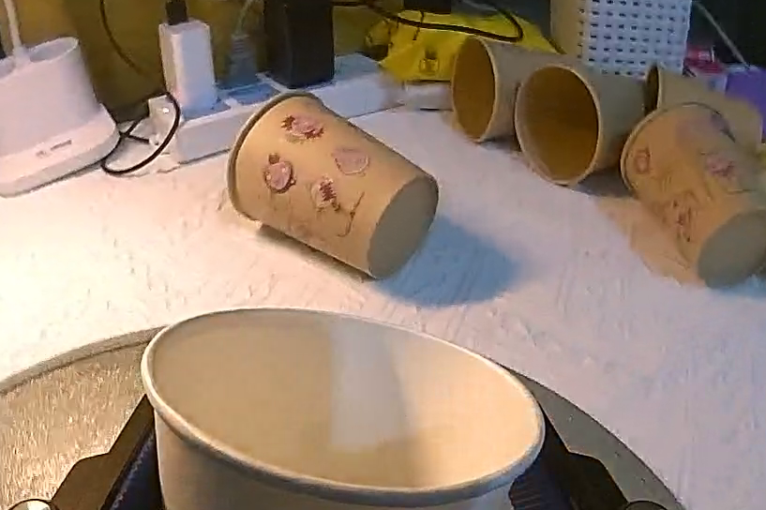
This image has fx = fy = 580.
If the white basket @ (623, 24) were pushed to the left in the image, would it end up nearer the photo's centre?
Yes

Would someone who claims the white basket @ (623, 24) lies right of the image centre be mistaken?
No

